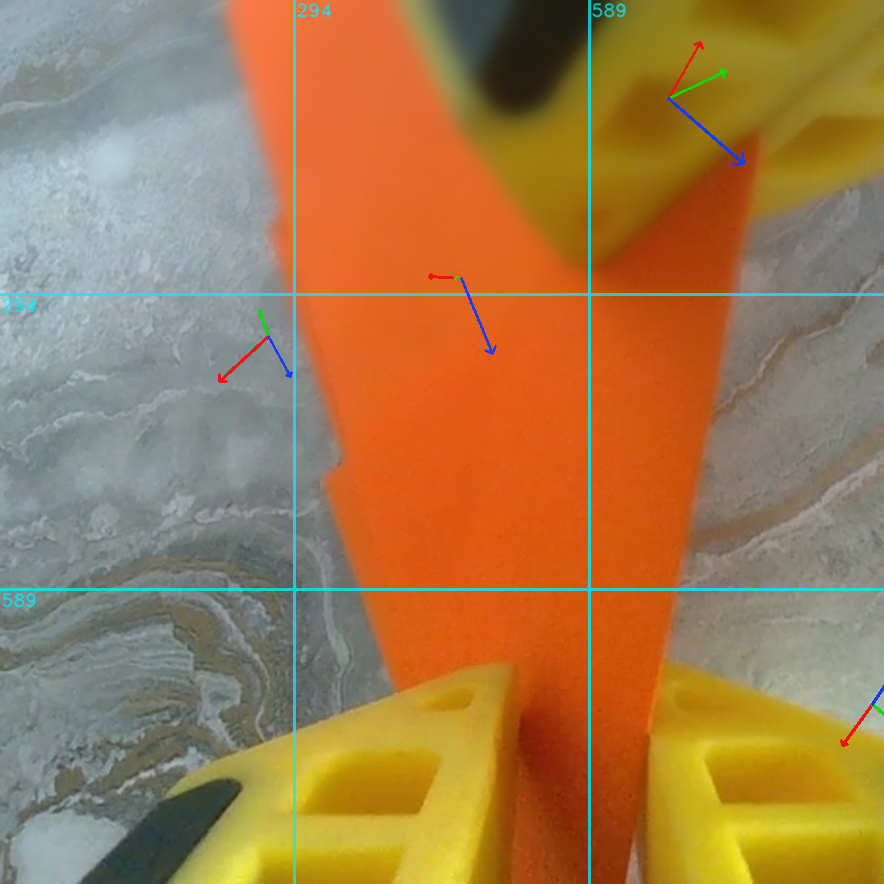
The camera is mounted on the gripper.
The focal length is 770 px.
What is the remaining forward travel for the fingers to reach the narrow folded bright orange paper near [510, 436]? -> 1.3 cm
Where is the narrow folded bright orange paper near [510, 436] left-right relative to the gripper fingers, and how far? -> 0.7 cm to the left
